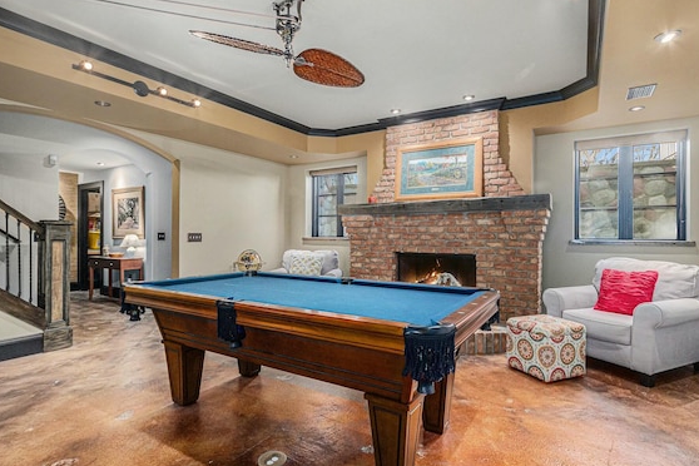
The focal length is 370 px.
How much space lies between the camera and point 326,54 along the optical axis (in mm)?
2611

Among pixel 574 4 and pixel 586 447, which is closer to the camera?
pixel 586 447

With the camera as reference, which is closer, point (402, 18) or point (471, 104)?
point (402, 18)

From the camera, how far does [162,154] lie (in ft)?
16.0

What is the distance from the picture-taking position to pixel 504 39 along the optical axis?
3022 mm

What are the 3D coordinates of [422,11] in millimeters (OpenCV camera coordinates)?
(528, -1592, 2671)

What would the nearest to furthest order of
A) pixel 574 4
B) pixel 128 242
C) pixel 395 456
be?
pixel 395 456 → pixel 574 4 → pixel 128 242

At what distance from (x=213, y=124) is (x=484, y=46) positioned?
2950 millimetres

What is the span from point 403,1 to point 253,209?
4.11 meters

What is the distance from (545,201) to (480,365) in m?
1.92

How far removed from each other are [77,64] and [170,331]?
7.95 ft

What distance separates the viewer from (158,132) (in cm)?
455

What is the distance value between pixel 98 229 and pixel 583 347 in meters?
8.24

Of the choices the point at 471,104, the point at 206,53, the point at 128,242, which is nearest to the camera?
the point at 206,53

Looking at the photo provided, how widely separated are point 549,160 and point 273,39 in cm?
346

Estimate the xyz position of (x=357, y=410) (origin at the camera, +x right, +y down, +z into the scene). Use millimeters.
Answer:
(53, 1140, 2369)

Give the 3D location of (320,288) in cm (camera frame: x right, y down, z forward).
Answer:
(-20, 38, 251)

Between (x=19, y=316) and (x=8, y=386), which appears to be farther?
(x=19, y=316)

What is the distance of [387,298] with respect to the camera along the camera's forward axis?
213 centimetres

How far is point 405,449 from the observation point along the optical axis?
59.9 inches

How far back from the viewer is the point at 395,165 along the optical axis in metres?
5.04

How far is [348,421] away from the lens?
223 cm

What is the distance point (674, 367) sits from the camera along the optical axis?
2.85 meters
